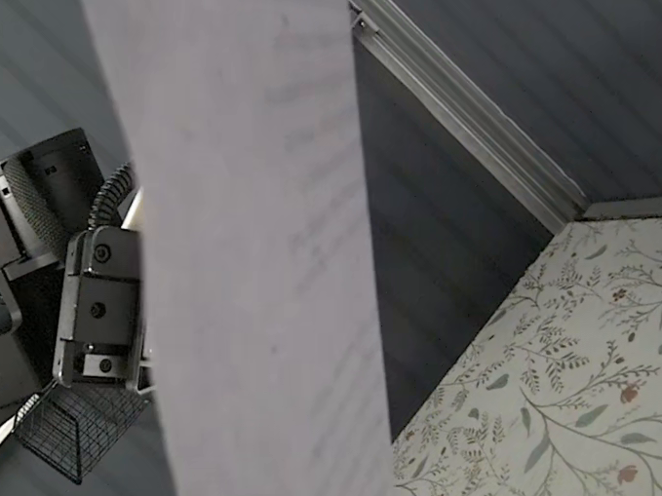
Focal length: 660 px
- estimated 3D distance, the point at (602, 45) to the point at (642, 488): 358 millimeters
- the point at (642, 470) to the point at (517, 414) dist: 165 millimeters
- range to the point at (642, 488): 475 millimeters
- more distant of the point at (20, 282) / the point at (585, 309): the point at (585, 309)
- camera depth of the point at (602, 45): 625 millimeters
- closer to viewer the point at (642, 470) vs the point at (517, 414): the point at (642, 470)
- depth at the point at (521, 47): 711 millimeters
